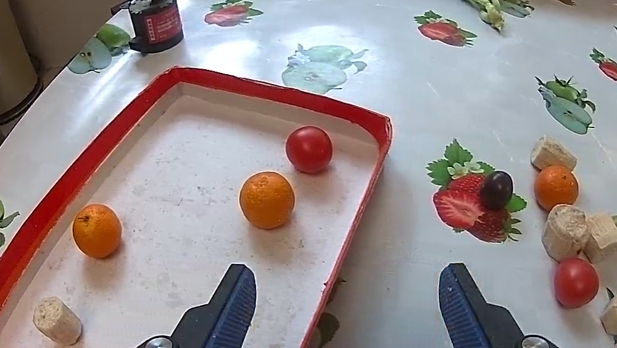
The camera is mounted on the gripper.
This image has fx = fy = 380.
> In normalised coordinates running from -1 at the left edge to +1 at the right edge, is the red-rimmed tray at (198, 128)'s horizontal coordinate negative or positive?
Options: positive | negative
negative
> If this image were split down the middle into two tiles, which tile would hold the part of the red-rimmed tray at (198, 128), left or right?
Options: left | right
left
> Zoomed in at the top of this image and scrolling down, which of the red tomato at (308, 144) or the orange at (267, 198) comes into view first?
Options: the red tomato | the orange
the red tomato
